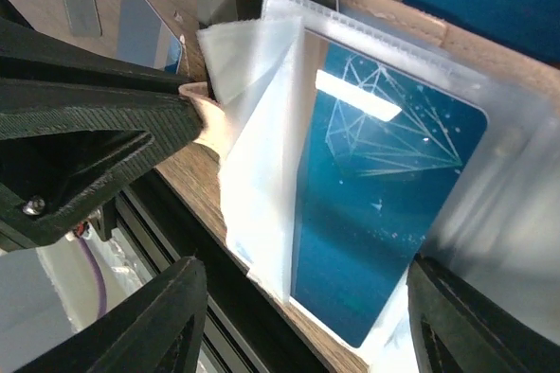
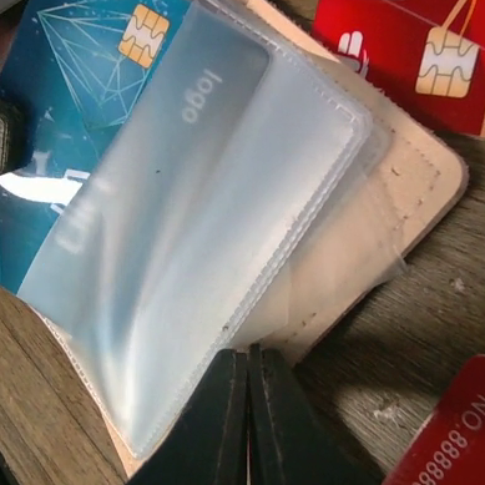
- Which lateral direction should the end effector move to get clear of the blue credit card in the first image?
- left
